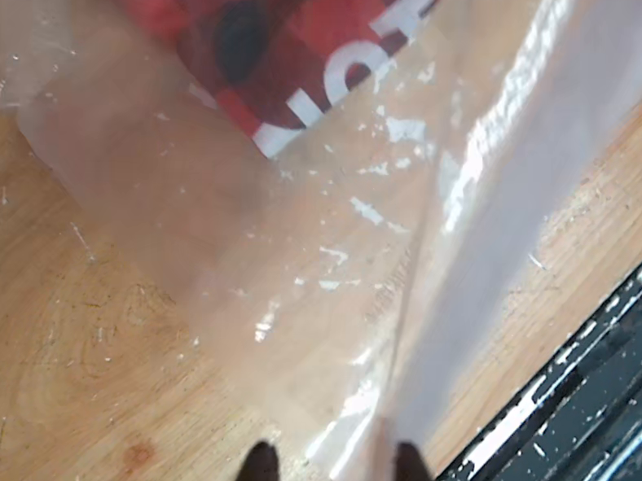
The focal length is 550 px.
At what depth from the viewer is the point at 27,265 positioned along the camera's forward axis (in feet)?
0.911

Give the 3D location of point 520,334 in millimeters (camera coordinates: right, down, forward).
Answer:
(112, 48, 317)

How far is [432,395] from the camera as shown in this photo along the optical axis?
31.2cm

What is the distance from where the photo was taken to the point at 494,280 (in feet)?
1.026

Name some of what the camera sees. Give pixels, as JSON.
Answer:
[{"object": "vacuum bag", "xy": [130, 179]}]

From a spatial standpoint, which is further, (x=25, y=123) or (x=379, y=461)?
(x=379, y=461)

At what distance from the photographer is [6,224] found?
0.275 m

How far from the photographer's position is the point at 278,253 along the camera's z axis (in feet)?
0.968

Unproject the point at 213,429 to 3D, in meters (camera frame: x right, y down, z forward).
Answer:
(-0.055, 0.088, 0.296)

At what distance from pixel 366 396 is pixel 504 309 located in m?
0.090

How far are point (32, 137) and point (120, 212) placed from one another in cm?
5.6

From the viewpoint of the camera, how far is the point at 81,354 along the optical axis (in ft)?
0.932

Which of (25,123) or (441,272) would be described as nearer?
(25,123)

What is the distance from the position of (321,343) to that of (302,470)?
0.062m

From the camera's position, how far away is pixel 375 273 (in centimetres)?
30.3

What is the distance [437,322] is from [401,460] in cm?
21.5

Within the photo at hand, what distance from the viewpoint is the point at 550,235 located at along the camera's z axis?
0.316 meters
